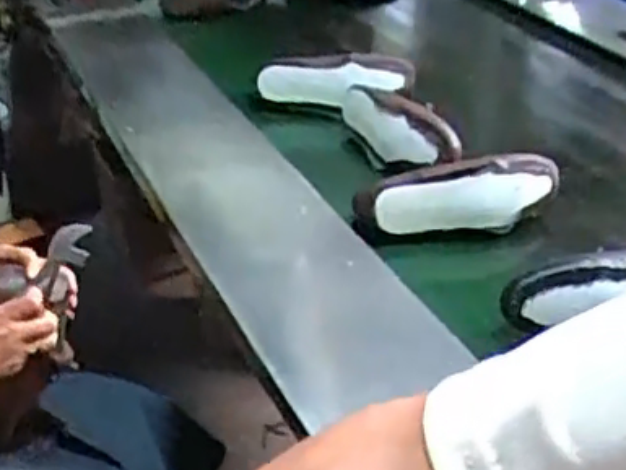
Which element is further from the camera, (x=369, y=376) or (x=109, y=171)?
(x=109, y=171)

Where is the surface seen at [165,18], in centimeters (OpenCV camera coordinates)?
(-34.2, -49.5, 214.9)

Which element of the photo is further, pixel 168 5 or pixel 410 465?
pixel 168 5

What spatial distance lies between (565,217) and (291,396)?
60.6 cm

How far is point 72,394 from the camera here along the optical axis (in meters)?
1.150

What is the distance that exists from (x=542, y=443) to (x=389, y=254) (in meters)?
1.031

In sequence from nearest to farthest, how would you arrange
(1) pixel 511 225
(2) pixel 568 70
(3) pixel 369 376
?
(3) pixel 369 376 → (1) pixel 511 225 → (2) pixel 568 70

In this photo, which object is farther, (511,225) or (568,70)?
(568,70)

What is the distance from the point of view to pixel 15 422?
1115mm

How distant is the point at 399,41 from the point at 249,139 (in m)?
0.837

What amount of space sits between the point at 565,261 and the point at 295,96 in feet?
2.254

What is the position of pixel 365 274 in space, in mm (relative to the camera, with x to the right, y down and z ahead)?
(68, 52, 1225)

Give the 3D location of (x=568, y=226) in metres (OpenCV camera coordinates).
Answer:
(0.383, -0.010, 1.426)

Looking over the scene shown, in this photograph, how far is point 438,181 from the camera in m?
1.299

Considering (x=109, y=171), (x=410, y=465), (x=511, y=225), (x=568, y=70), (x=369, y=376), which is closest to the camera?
(x=410, y=465)

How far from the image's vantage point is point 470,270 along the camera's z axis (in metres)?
1.323

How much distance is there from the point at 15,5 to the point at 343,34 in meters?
0.844

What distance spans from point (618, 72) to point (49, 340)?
4.182 ft

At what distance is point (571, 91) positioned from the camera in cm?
175.7

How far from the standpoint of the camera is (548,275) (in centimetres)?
110.5

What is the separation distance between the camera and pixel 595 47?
6.312 ft

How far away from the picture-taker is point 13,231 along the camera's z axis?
2.328 metres

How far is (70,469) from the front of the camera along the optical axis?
1109 millimetres
